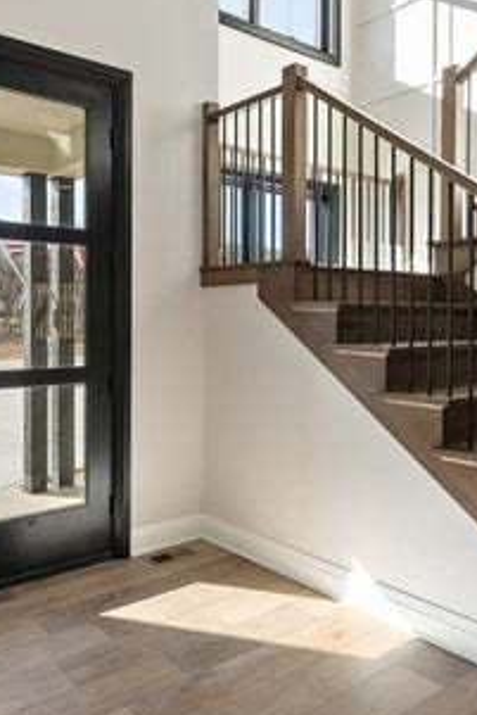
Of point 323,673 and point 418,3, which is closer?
point 323,673

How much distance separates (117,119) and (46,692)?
8.21 ft

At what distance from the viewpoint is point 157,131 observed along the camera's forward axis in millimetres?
3393

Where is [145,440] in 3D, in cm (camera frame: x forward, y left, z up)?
(343, 49, -42)

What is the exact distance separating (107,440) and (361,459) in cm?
123

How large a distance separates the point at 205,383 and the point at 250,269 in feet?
2.32

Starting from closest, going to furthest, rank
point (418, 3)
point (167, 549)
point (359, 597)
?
point (359, 597) < point (167, 549) < point (418, 3)

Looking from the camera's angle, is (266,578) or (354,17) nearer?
(266,578)

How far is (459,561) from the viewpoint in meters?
2.57

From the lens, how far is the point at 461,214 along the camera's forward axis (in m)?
4.82

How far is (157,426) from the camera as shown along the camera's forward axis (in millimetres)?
3476

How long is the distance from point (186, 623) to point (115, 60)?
261 cm

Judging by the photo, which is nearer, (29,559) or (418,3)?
(29,559)

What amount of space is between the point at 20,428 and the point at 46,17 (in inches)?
74.3

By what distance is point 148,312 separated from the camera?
11.1 ft

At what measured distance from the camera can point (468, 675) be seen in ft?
8.05

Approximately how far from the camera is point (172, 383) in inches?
139

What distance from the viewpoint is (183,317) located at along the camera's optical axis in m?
3.56

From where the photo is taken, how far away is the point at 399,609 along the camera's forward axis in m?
2.76

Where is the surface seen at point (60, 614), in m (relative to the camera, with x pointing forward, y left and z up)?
(2.74, 0.75, -1.05)

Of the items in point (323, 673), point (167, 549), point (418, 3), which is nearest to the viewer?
point (323, 673)

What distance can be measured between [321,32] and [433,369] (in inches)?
192

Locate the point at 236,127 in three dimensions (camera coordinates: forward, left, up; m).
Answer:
(3.62, 0.03, 1.27)
